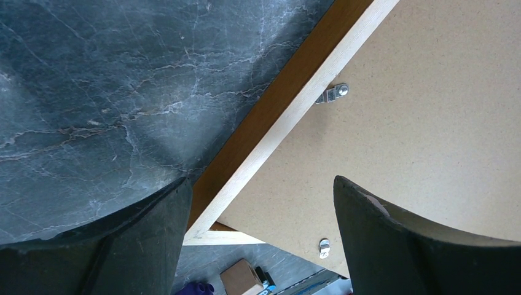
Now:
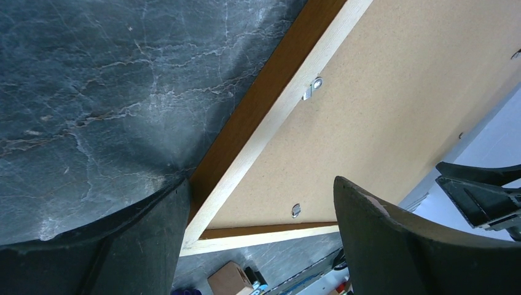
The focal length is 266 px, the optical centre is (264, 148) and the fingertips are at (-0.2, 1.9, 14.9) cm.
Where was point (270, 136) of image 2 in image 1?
[286, 132]
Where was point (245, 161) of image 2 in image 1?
[261, 155]
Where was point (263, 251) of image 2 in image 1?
[274, 251]
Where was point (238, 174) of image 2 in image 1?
[253, 166]
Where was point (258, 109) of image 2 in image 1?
[277, 104]
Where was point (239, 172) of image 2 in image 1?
[254, 165]
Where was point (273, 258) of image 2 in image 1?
[282, 260]
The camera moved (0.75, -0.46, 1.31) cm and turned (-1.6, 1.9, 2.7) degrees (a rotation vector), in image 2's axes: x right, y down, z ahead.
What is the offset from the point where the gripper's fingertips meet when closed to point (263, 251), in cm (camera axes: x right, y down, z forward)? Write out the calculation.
In image 1: (274, 251)
Lens distortion: small
Without the rotation = (274, 251) rotated by (1.6, -1.9, -2.7) degrees = (270, 242)
Parallax in y = 242 - 251 = -9 px, too small to triangulate
Depth ≈ 30.0 cm
Right of the camera = (x - centre x) · depth / focal length = (263 - 264) · 30.0 / 266 = -0.1 cm
Down from the camera = (y - centre y) · depth / focal length = (251 - 148) · 30.0 / 266 = 11.6 cm
Offset = (right, down, depth) - fingertips = (-0.1, 11.6, 30.0) - (-0.2, 1.9, 14.9) = (0.1, 9.7, 15.1) cm
If I closed now, would that point be between the fingertips? no
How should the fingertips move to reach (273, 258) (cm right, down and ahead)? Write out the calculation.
In image 1: (282, 260)
Lens distortion: small
Without the rotation = (282, 260) rotated by (1.6, -1.9, -2.7) degrees = (278, 250)
Parallax in y = 250 - 258 = -8 px, too small to triangulate
Depth ≈ 33.6 cm
Right of the camera = (x - centre x) · depth / focal length = (273 - 264) · 33.6 / 266 = 1.1 cm
Down from the camera = (y - centre y) · depth / focal length = (258 - 148) · 33.6 / 266 = 13.9 cm
Offset = (right, down, depth) - fingertips = (1.1, 13.9, 33.6) - (-0.2, 1.9, 14.9) = (1.3, 12.0, 18.7) cm
If I closed now, would that point be between the fingertips? no
